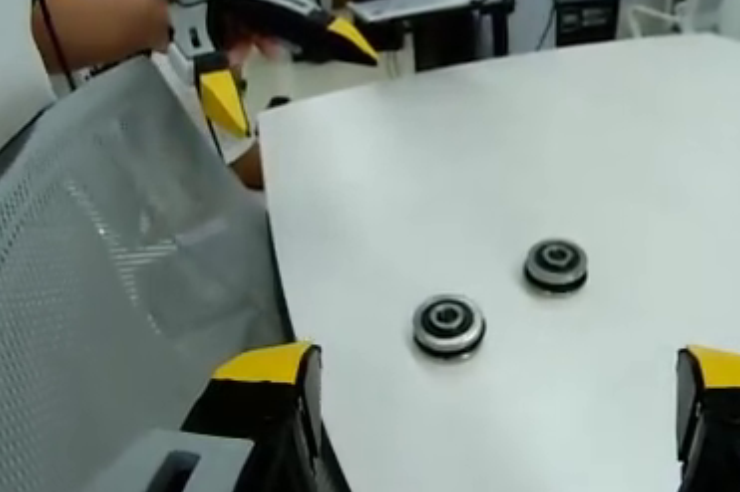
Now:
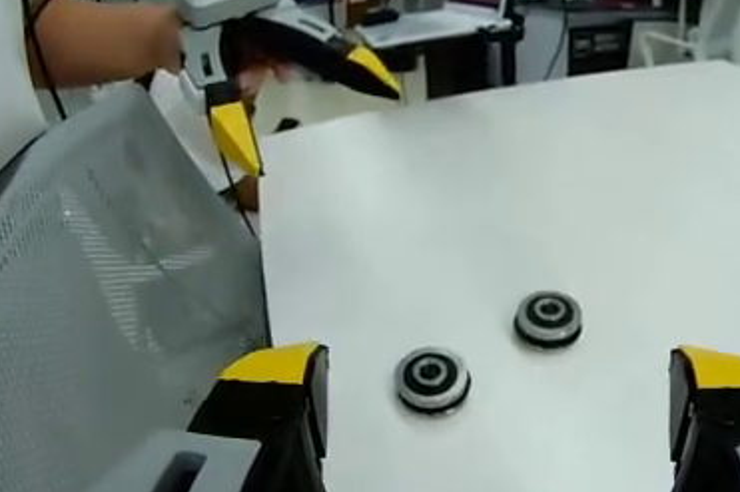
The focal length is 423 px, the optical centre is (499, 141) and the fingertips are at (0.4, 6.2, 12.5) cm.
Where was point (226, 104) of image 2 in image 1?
[214, 72]
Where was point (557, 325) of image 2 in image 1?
[564, 270]
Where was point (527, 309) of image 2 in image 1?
[536, 256]
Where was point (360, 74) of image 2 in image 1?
[344, 46]
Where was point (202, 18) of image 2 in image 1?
out of view
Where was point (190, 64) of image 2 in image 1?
[179, 38]
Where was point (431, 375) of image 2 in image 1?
[448, 319]
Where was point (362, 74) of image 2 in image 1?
[346, 46]
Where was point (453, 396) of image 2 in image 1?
[469, 340]
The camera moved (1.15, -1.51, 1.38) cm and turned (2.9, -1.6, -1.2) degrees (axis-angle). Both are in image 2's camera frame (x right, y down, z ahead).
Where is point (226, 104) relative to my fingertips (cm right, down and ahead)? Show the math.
Same point in image 1: (214, 72)
Lens distortion: too large to triangulate
Depth by eye ≈ 23.5 cm
Right of the camera ≈ -17.8 cm
Down from the camera ≈ -2.4 cm
Offset = (right, down, depth) − fingertips = (-17.8, -2.4, 23.5) − (0.4, 6.2, 12.5) = (-18.2, -8.6, 11.0) cm
Would closing now pinch that exact spot? no
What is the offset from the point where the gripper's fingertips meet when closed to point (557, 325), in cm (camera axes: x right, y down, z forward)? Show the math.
Same point in image 1: (564, 270)
Lens distortion: too large to triangulate
Depth by eye ≈ 24.6 cm
Right of the camera ≈ 3.7 cm
Down from the camera ≈ 11.6 cm
Offset = (right, down, depth) − fingertips = (3.7, 11.6, 24.6) − (0.4, 6.2, 12.5) = (3.3, 5.4, 12.1) cm
Would closing now pinch that exact spot? no
